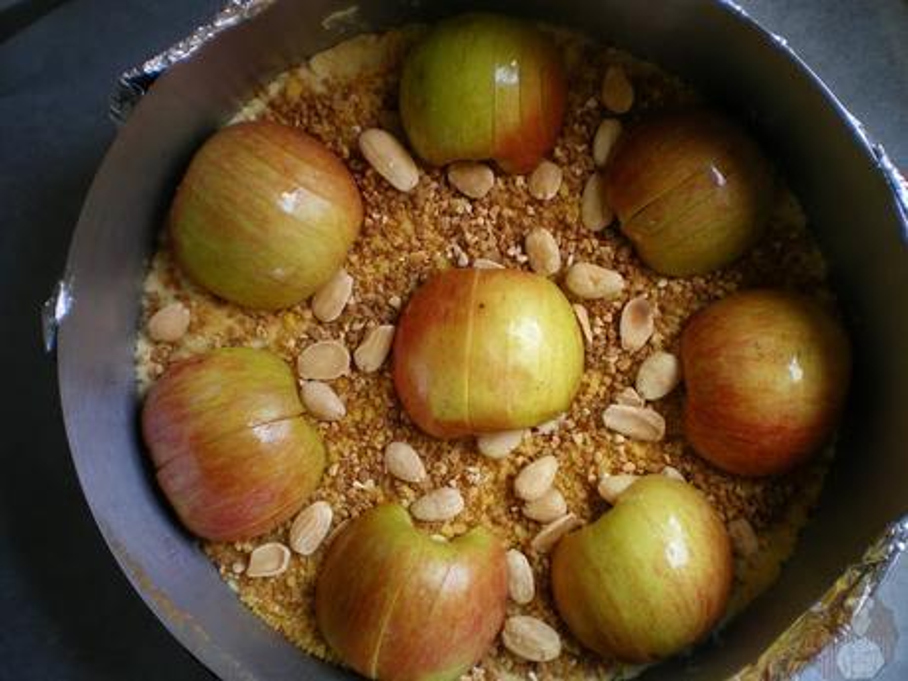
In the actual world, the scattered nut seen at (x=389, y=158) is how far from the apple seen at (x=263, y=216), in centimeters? 5.4cm
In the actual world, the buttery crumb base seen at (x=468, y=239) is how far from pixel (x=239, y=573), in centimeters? 14.2cm
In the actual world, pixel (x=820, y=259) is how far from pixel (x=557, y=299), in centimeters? 9.5cm
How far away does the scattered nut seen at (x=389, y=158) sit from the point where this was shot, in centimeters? 63.7cm
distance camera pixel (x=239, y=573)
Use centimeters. 64.0cm
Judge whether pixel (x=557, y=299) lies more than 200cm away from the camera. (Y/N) N
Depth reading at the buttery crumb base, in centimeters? 63.9cm
